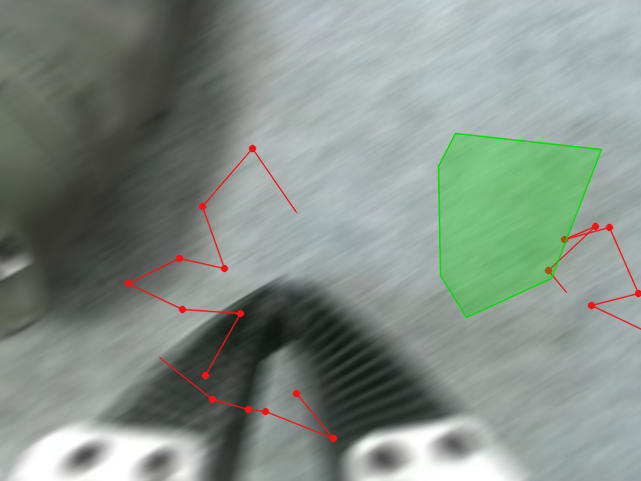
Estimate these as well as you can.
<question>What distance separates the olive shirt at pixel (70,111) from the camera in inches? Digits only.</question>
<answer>4.0</answer>
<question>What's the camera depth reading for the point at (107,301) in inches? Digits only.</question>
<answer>5.2</answer>
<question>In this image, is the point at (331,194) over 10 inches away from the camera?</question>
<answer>no</answer>
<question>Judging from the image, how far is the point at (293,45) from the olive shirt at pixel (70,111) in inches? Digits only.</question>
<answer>2.8</answer>
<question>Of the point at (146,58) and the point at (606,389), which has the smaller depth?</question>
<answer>point at (146,58)</answer>
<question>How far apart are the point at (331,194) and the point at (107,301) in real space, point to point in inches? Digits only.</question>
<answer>2.9</answer>
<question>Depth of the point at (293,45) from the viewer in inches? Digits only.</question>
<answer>5.6</answer>
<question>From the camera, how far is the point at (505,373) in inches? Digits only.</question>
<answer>5.6</answer>
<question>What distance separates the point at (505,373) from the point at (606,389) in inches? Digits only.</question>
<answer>1.3</answer>
